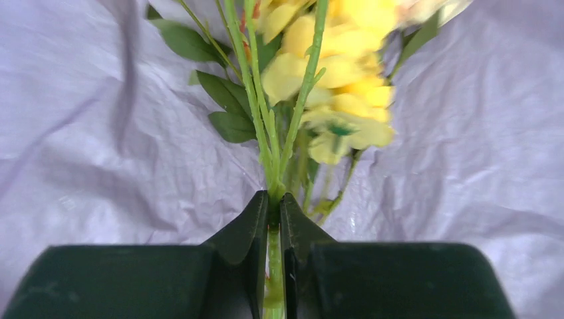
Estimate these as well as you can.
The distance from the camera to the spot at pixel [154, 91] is 22.4 cm.
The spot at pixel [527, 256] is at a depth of 20.2 cm.
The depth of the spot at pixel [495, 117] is 21.7 cm.
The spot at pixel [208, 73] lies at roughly 21.2 cm from the camera.
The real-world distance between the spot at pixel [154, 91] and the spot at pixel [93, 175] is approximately 7.6 cm.
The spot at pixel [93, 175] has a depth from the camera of 19.9 cm.
